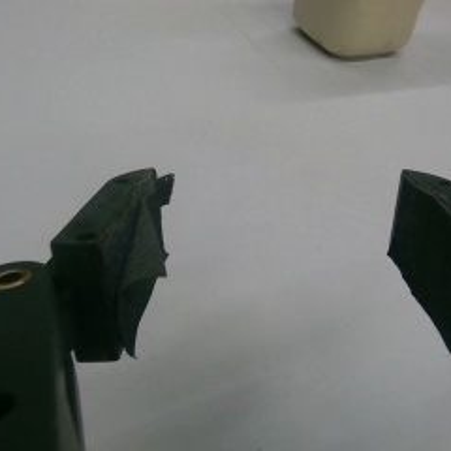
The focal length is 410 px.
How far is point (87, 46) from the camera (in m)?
0.28
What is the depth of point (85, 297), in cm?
7.6
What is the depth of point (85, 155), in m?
0.20
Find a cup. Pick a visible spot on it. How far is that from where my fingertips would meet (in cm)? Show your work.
Where the fingertips would meet: pixel (275, 208), depth ~ 10.8 cm
Cup: pixel (357, 23), depth ~ 29.3 cm
Forward = object depth - fingertip depth = 29.3 - 10.8 = 18.5 cm
Right of the fingertips ~ 6.8 cm
Down from the fingertips ~ -14.1 cm
Straight-line distance = sqrt(forward**2 + right**2 + down**2) = sqrt(18.5**2 + 6.8**2 + (-14.1)**2) = 24.2 cm
